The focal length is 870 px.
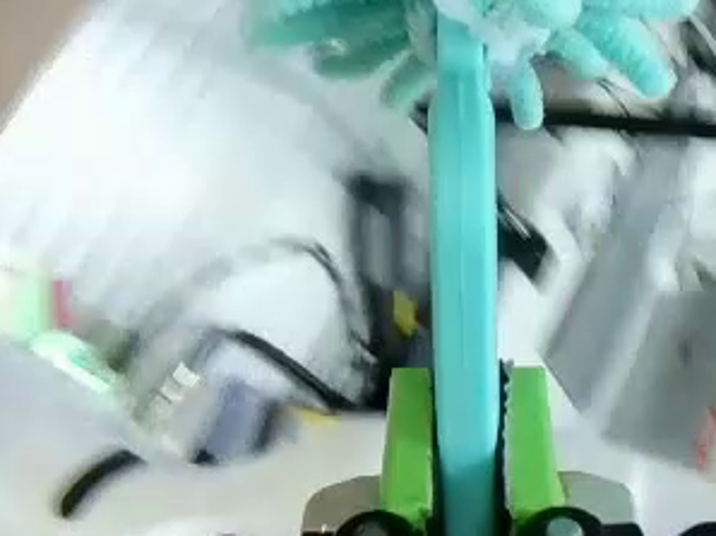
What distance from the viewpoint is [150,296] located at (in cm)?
69.5

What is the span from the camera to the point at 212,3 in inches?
27.88

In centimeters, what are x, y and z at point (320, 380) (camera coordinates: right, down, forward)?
(-3.8, 11.2, 85.8)

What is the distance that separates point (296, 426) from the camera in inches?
32.97

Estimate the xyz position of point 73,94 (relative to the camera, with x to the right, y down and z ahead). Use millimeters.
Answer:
(-217, -127, 624)

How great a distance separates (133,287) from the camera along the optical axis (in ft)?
2.236

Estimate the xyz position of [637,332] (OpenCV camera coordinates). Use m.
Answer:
(0.386, 0.093, 1.157)

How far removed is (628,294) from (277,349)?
534mm

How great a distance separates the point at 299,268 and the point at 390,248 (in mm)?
109

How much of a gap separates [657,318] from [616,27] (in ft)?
3.739

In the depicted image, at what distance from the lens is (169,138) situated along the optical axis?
2.278 ft

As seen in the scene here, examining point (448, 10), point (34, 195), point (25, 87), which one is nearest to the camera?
point (448, 10)

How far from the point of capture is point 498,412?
0.127m

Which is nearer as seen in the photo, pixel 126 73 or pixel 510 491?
pixel 510 491

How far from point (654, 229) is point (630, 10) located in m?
1.091

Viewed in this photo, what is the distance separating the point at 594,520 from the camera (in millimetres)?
105

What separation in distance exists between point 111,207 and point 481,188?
1.902 ft

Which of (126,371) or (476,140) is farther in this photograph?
(126,371)

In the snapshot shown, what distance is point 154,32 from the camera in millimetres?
672

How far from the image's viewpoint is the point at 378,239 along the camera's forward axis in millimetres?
874

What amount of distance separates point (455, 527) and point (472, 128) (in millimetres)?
58

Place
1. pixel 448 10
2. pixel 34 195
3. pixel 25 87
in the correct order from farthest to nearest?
pixel 34 195
pixel 25 87
pixel 448 10
